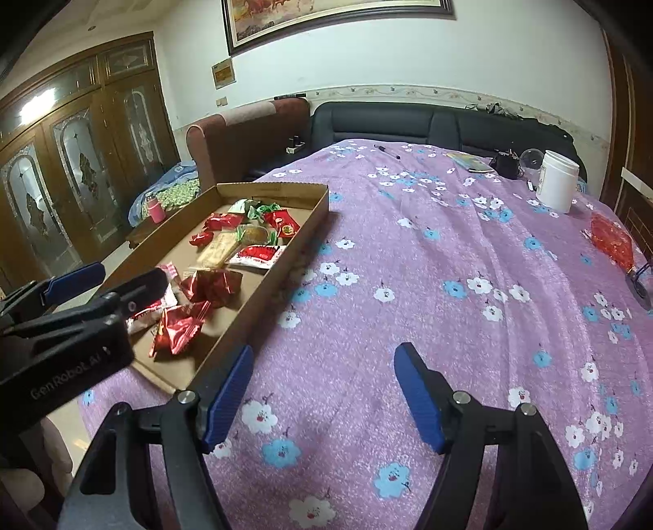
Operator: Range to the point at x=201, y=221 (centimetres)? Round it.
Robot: roughly 36 centimetres
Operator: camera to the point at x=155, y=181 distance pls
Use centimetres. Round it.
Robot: roughly 247 centimetres
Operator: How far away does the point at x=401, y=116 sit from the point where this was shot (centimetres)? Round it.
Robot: roughly 122 centimetres
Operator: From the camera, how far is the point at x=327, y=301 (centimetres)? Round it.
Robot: roughly 22 centimetres
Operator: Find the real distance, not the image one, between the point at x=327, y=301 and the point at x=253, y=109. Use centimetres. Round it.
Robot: roughly 155 centimetres
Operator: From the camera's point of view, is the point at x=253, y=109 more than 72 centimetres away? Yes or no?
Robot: yes
